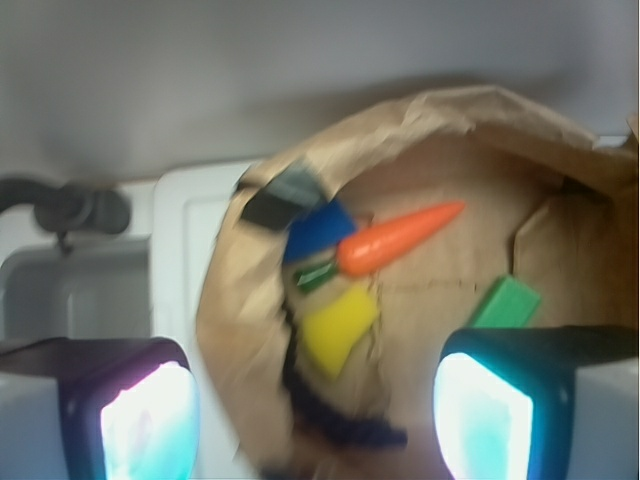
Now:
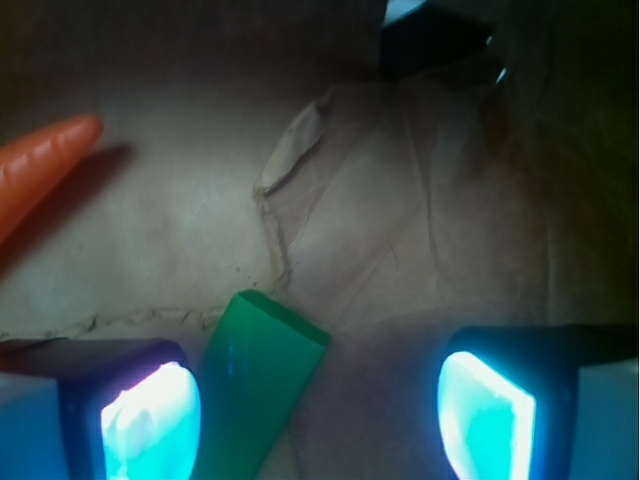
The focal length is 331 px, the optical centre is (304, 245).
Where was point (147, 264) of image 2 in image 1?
[456, 260]
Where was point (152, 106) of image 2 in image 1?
[464, 195]
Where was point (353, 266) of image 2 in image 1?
[543, 271]
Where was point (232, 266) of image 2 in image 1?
[491, 265]
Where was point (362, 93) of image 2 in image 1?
[554, 199]
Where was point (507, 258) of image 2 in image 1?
[610, 274]
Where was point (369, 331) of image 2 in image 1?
[547, 301]
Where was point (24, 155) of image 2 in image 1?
[439, 213]
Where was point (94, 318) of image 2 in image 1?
[431, 280]
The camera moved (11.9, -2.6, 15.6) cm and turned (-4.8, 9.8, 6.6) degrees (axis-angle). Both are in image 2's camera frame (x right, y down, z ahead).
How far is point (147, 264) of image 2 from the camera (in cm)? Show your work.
Match in image 1: (456, 260)
Lens distortion: small
With the camera's turn undone = (456, 260) rotated by (4.8, -9.8, -6.6) degrees = (391, 219)
Shift in x = 391 - 147 = 244 px
Pixels from centre = 391 - 304 = 87 px
Depth = (focal length * move right - pixels from centre * move ahead) / shift = (331 * 11.9 - 87 * 15.6) / 244 = (3938.9 - 1357.2) / 244 = 2581.7 / 244 = 10.6 cm
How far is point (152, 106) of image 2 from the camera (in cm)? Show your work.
Match in image 1: (464, 195)
Lens distortion: small
With the camera's turn undone = (464, 195) rotated by (4.8, -9.8, -6.6) degrees = (393, 156)
Shift in x = 393 - 152 = 241 px
Pixels from centre = 393 - 304 = 89 px
Depth = (focal length * move right - pixels from centre * move ahead) / shift = (331 * 11.9 - 89 * 15.6) / 241 = (3938.9 - 1388.4) / 241 = 2550.5 / 241 = 10.6 cm
